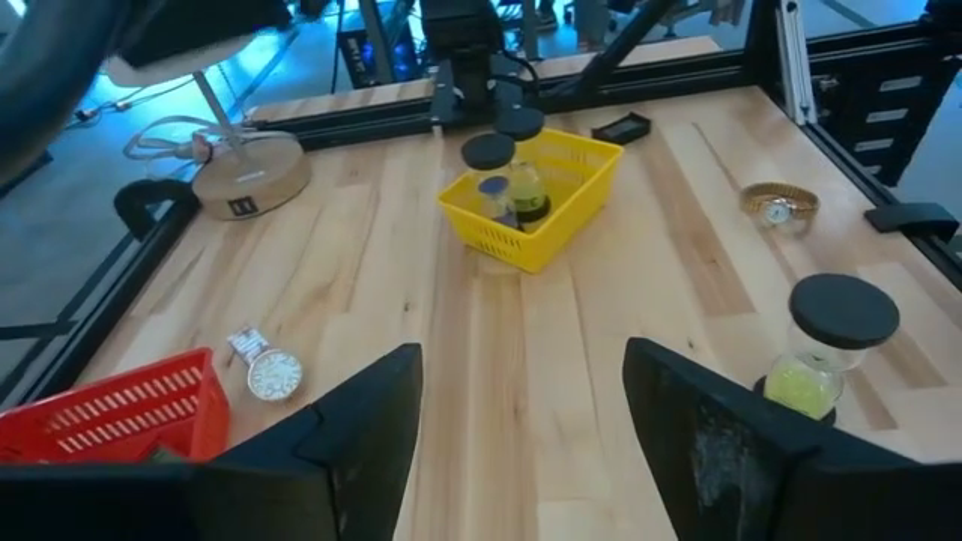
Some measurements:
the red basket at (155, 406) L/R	Left
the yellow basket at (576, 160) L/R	Right
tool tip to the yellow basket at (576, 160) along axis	40.4 cm
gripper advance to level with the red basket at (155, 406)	20.8 cm
